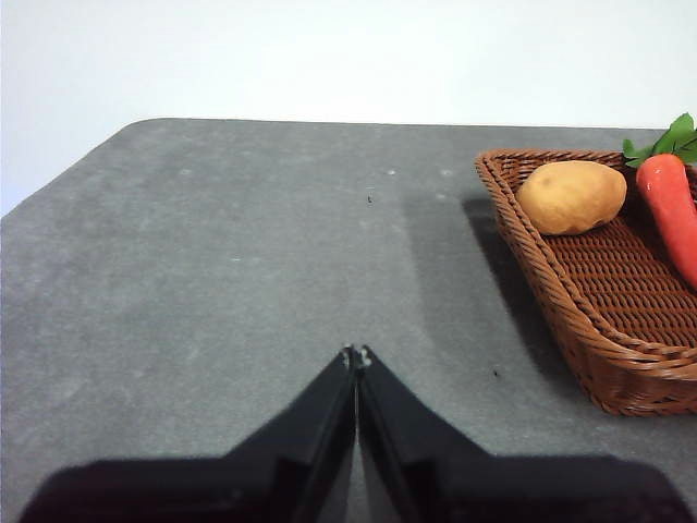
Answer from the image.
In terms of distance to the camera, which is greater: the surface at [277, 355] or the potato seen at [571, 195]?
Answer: The potato seen at [571, 195]
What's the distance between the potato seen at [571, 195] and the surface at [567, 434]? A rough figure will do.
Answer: About 0.20m
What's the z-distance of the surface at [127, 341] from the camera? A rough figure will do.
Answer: About 0.31m
